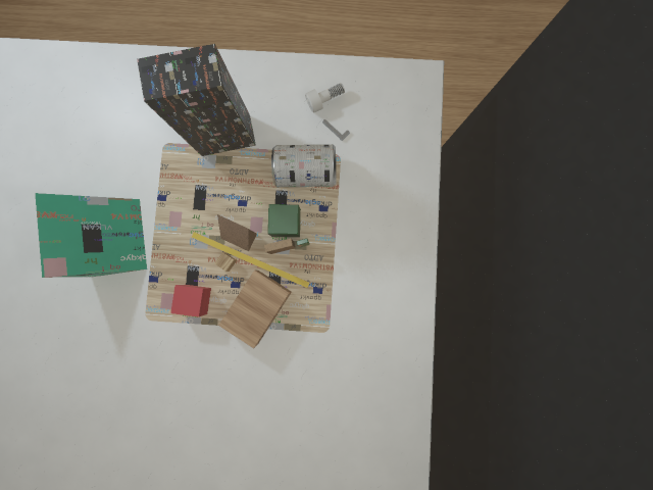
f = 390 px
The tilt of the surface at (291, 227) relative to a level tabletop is 0 deg.
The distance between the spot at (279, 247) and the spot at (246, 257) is 9.0 cm.
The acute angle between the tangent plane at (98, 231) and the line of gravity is 40 deg.
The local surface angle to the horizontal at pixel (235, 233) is 66 deg.
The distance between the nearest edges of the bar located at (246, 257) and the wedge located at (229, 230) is 0.7 cm.
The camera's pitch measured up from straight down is 5 deg.
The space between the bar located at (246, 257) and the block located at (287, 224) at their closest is 4.9 cm.
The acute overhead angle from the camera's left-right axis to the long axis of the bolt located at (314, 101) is 26 deg.
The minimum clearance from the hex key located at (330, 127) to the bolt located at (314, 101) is 1.8 cm.
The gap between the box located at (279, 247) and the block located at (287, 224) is 0.8 cm.
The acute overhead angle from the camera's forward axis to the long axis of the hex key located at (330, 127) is 43 deg.
